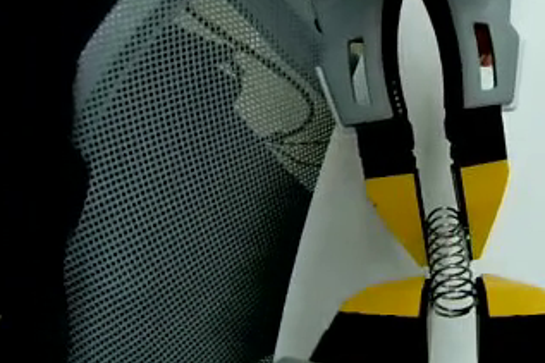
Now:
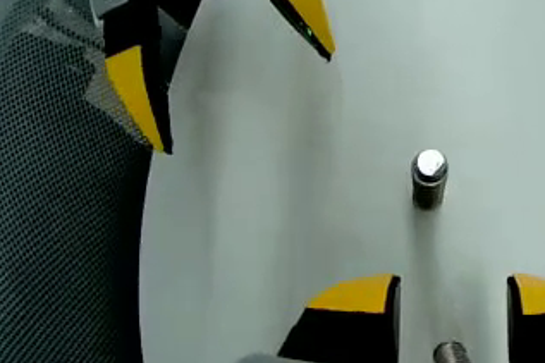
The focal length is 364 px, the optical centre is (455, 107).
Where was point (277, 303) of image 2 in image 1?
[444, 342]
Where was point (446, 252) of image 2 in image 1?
out of view
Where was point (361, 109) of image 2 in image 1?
[542, 186]
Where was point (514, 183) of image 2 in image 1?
out of view
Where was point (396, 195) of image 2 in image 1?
out of view
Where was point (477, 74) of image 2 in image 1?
out of view
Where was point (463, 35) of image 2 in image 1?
out of view
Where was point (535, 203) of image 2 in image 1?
out of view
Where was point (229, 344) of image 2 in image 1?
out of view
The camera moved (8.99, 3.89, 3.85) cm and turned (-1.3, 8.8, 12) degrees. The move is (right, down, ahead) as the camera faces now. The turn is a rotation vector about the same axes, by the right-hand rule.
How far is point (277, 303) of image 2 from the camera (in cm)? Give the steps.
Same point in image 1: (444, 342)
Lens distortion: too large to triangulate
Estimated depth ≈ 15.8 cm
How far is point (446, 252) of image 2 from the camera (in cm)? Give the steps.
Same point in image 1: out of view, so can't triangulate
Estimated depth ≈ 18.3 cm
